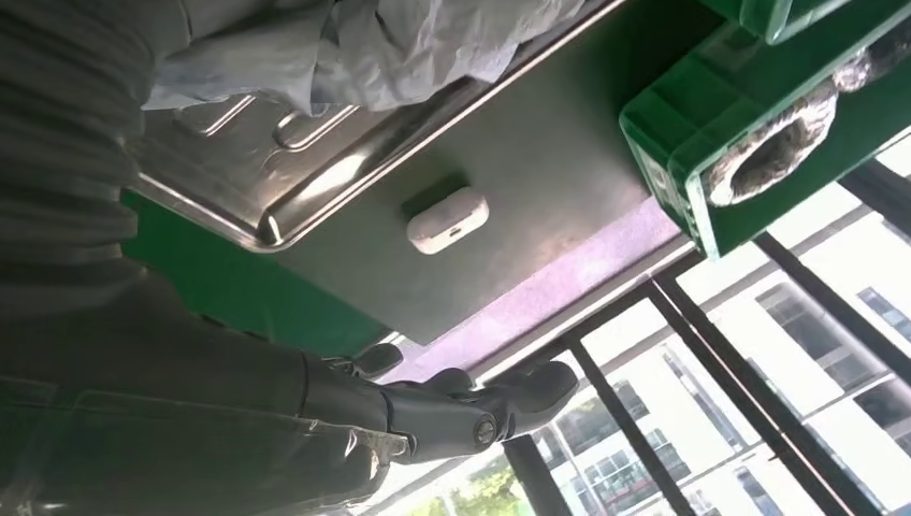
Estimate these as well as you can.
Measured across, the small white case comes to 4.2 cm.
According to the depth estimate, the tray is 29.7 cm from the camera.
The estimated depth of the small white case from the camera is 46.1 cm.
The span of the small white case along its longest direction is 8.6 cm.
